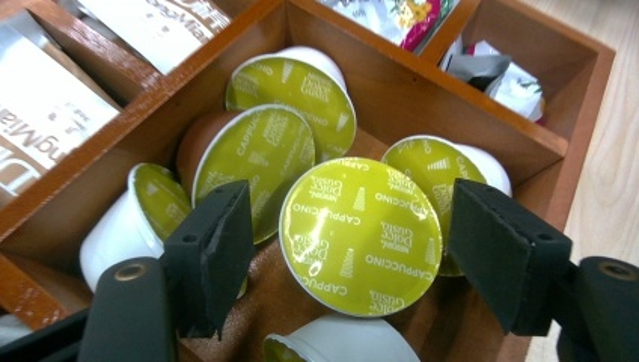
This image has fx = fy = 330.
please estimate depth for the point at <336, 300>
[inches] Tell me briefly.
Maybe 3.7 in.

How far back from the lens is the point at <629, 184>, in inches? Tell me briefly.
The camera is 6.8 in from the point at <629, 184>.

Is the point at <523, 121> less than 3 in away from where the picture was taken? (Y/N)
N

What is the distance between the camera and the point at <210, 124>, in inches? Tell me briefly.
Around 4.4 in.

At what distance from the camera does the point at <333, 100> appear, in inches? Tell me briefly.
Close to 4.7 in.

Which has the lower depth value, the point at <70, 41> or the point at <603, 156>? Tell me briefly.
The point at <70, 41> sits closer.

